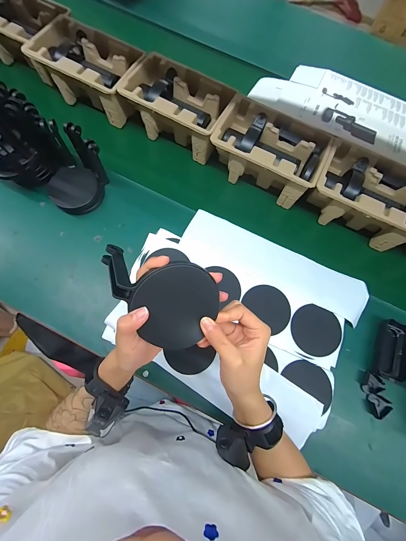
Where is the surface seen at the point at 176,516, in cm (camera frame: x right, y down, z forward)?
(-2.4, 22.5, 23.6)

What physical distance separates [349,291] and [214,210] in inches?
14.58

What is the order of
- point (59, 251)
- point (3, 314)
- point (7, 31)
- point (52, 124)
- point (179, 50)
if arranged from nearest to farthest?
point (52, 124)
point (59, 251)
point (7, 31)
point (179, 50)
point (3, 314)

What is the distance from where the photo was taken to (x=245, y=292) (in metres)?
0.493

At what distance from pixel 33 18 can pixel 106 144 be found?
0.307 meters

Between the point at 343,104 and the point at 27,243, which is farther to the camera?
the point at 343,104

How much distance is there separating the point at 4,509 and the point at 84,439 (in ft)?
0.442

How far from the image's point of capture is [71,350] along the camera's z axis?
646 millimetres

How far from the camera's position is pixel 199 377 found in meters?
0.443

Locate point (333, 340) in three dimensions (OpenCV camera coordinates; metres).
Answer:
(0.242, 0.131, 0.479)

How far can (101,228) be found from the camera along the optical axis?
0.545m

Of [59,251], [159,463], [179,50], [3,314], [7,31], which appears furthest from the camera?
[3,314]

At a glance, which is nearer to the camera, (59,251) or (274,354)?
(274,354)

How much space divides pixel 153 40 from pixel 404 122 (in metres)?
0.869

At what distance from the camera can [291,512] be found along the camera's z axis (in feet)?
0.826

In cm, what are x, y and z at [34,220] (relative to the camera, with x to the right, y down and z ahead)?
(-35.0, -10.4, 53.7)

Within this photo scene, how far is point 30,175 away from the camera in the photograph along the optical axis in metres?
0.535

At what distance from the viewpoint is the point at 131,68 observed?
0.563 meters

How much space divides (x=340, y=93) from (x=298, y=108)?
0.144m

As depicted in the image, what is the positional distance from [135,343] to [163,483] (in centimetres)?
14.7

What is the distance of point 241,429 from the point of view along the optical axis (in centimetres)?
33.0

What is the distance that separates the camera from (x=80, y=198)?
1.748ft

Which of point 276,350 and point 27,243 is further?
point 27,243
